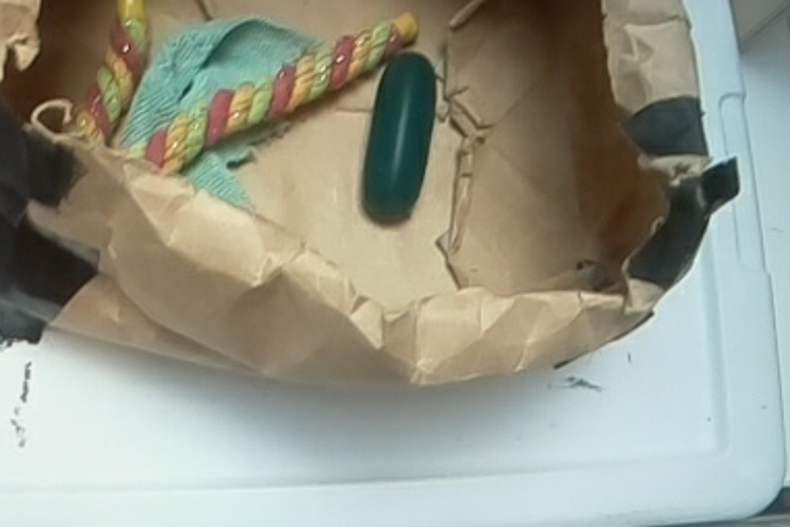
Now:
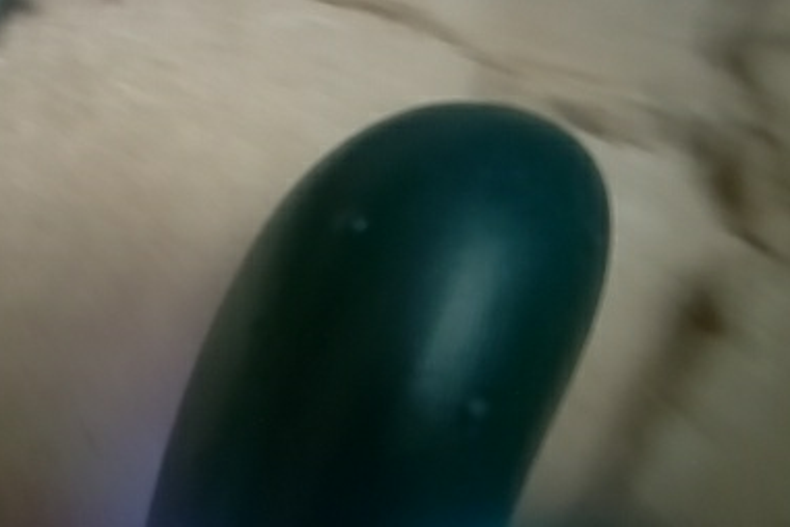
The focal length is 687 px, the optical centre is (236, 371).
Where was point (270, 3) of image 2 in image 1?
[344, 113]
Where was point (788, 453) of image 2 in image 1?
[509, 186]
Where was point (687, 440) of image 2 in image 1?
[477, 188]
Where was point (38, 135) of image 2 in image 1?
[299, 152]
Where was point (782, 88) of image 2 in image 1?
[473, 98]
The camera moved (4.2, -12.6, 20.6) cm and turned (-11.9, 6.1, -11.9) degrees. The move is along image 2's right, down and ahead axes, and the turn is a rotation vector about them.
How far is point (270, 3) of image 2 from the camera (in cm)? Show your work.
Match in image 1: (344, 113)
Lens distortion: too large to triangulate
Estimated depth ~ 6.7 cm
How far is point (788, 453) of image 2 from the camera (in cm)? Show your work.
Match in image 1: (509, 186)
Lens distortion: too large to triangulate
Estimated depth ~ 7.6 cm
